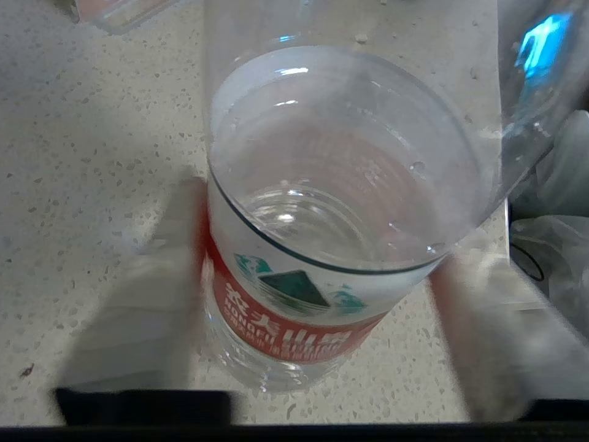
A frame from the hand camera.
Measured from the camera, the farther of the spot at (377, 412) and the spot at (64, 81) is the spot at (64, 81).
Measured in 3D, the distance from the spot at (377, 412) to the spot at (184, 164) is 14.2 centimeters.
The camera is separated from the spot at (75, 164) by 17.6 centimeters.
In camera coordinates, the spot at (70, 167) has a depth of 17.5 centimeters.
In camera coordinates, the spot at (184, 164) has a depth of 19.5 centimeters.
The distance between the lens and the spot at (49, 153) is 17.6 centimeters.
The straight-line distance between the spot at (558, 220) and the spot at (70, 167) is 97.1 centimeters.
The spot at (558, 220) has a depth from the camera of 87.4 centimeters.
